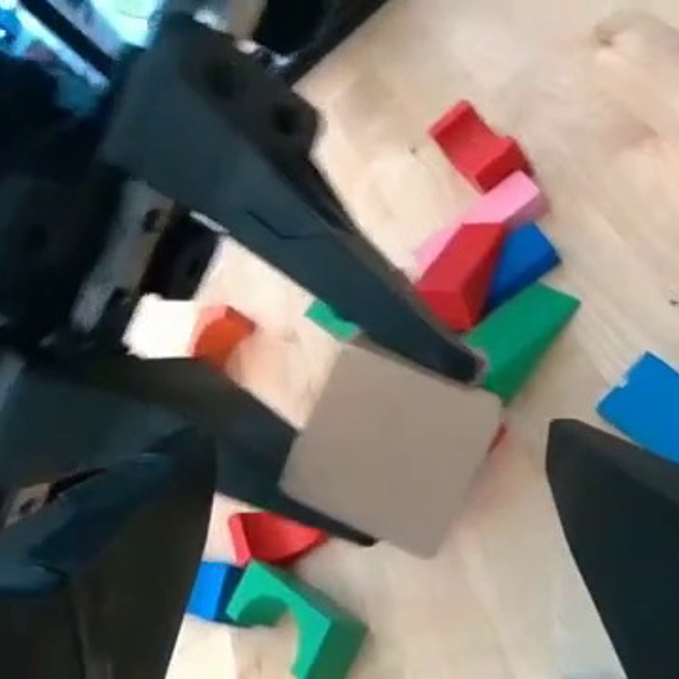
Input: Which of the two, the plain wooden arch block located at (389,453) or the blue block located at (674,421), is further from the camera?
Output: Farther: the blue block
Input: Teleop here, how wide is the plain wooden arch block located at (389,453) so I can set the jaws?
Output: I'd put it at 2.9 cm.
Input: How far is the blue block located at (674,421) located from the plain wooden arch block located at (389,453)?
Output: I get 18.1 cm.
